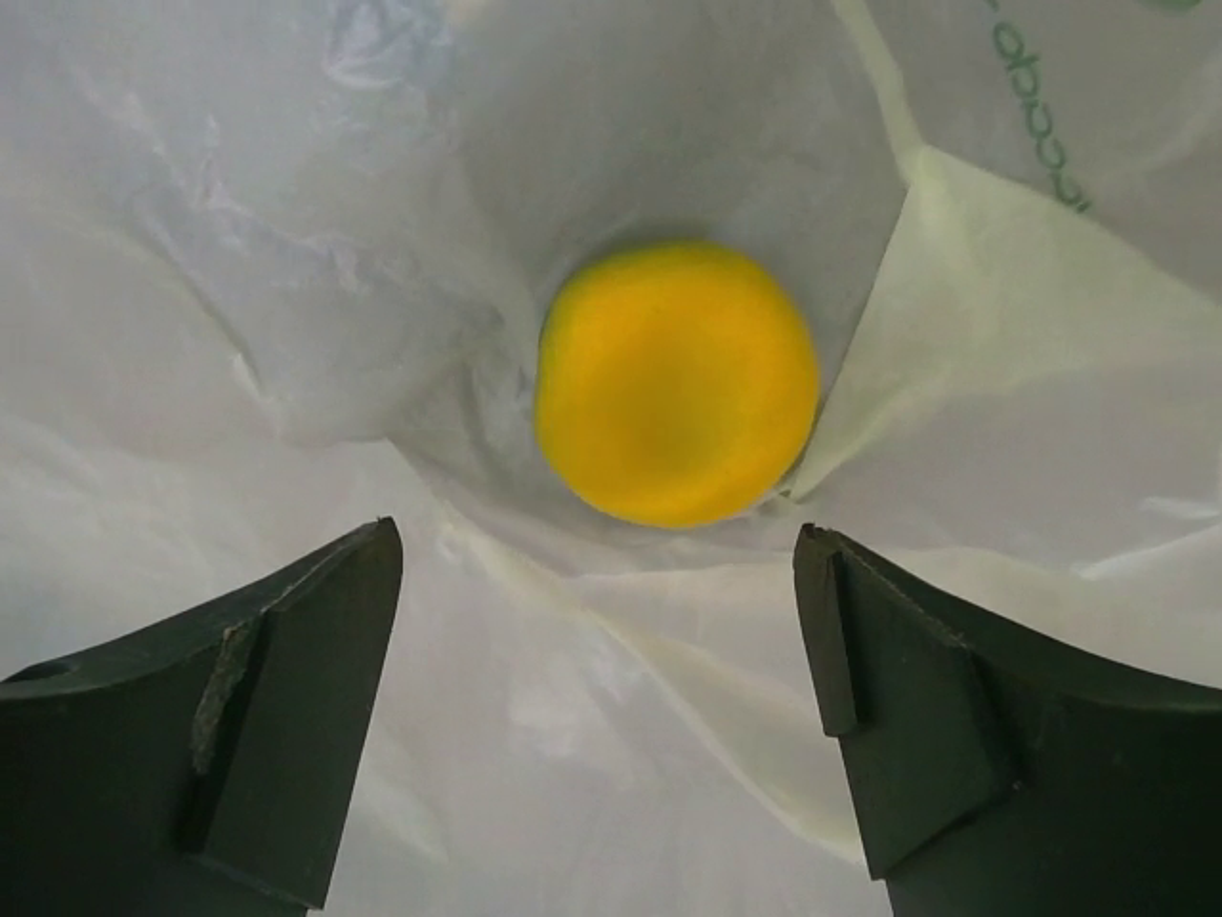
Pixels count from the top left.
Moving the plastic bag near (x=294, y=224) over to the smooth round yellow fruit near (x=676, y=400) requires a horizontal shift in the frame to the right.
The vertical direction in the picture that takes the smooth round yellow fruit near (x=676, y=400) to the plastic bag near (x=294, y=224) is up.
